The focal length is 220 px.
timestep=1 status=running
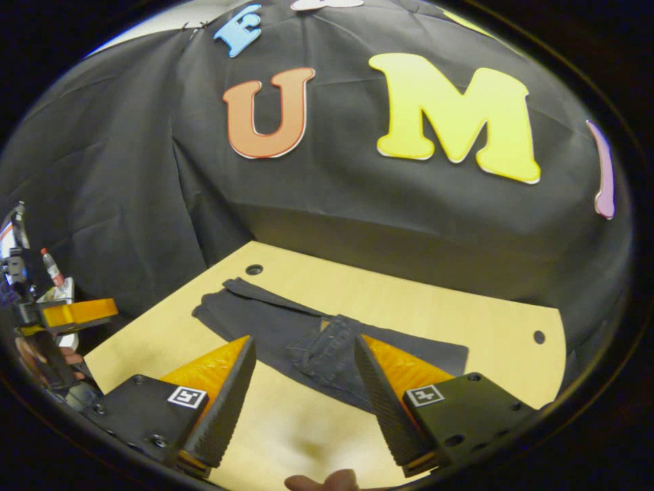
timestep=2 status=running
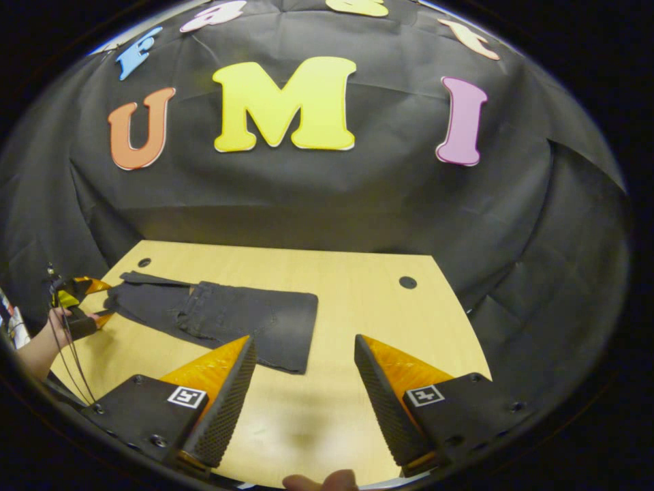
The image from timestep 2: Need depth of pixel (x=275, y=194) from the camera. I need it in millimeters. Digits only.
548
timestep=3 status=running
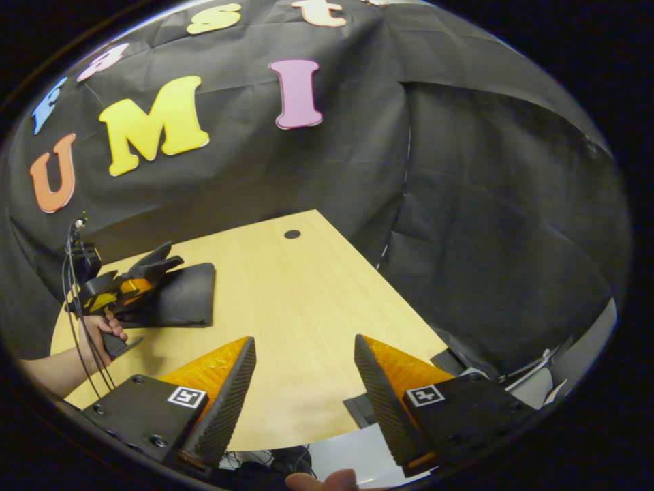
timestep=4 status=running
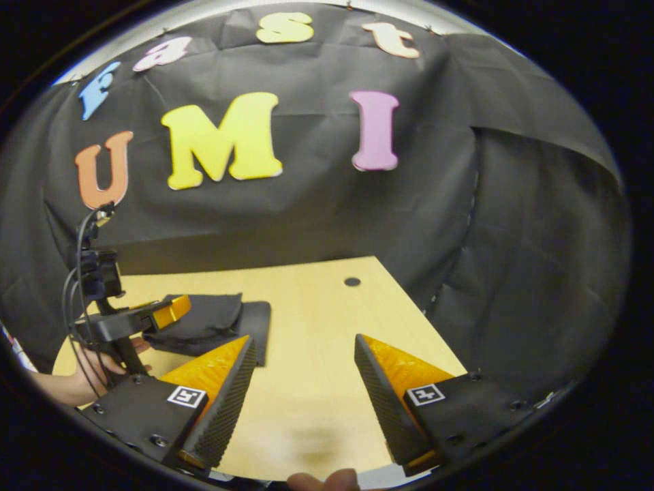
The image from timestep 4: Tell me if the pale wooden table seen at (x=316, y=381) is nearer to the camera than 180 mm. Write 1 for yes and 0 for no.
0
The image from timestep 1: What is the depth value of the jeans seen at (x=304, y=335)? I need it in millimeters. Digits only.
396
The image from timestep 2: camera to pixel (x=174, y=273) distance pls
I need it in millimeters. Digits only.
544
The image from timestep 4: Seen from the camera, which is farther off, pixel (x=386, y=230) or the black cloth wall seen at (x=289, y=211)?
pixel (x=386, y=230)
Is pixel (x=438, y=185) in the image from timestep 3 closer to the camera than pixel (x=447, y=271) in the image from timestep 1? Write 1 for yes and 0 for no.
0
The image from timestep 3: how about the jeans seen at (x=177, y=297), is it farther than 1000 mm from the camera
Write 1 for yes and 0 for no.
0
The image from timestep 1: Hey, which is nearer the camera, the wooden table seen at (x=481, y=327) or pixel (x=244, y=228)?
wooden table seen at (x=481, y=327)
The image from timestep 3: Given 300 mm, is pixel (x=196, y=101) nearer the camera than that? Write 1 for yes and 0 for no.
0
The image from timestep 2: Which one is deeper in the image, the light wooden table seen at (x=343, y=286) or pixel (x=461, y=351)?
light wooden table seen at (x=343, y=286)
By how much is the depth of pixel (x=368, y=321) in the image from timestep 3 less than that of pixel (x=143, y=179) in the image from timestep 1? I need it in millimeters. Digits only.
211
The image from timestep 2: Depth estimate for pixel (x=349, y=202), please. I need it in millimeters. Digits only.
559
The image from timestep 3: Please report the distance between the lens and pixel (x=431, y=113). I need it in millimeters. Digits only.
599
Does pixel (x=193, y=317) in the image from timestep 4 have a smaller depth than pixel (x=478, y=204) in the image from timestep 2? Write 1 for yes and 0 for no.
1
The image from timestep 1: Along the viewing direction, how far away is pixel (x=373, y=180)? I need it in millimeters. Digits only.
468
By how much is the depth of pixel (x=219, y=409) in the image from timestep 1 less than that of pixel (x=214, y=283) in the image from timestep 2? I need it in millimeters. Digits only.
439
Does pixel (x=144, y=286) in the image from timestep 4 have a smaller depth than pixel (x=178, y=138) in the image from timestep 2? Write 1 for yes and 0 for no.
0
